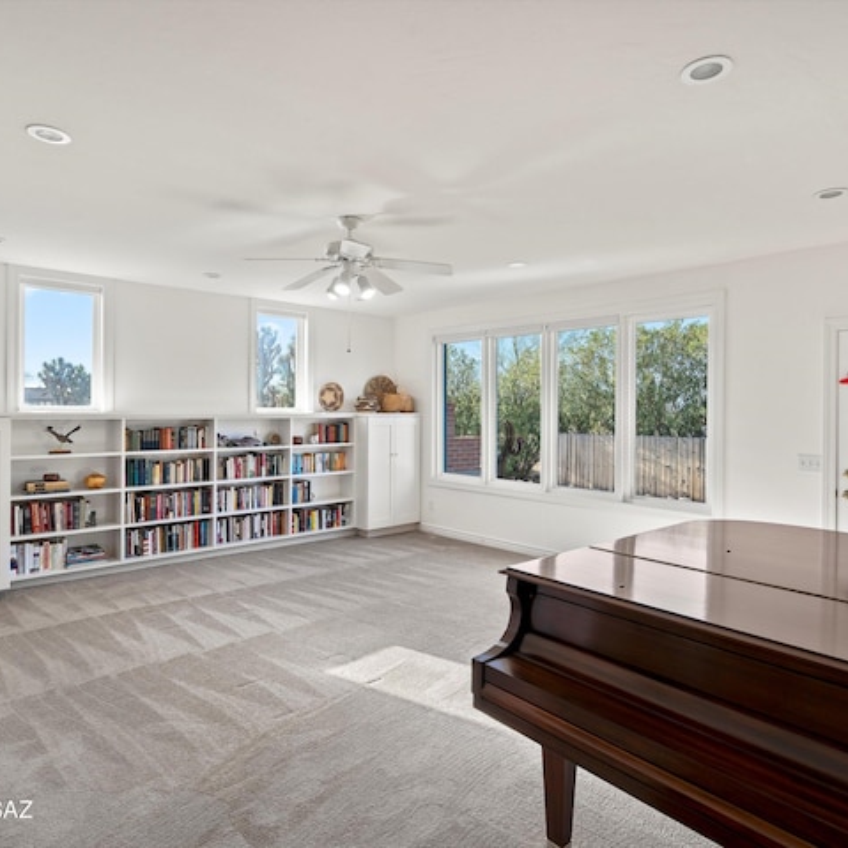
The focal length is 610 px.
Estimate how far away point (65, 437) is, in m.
5.062
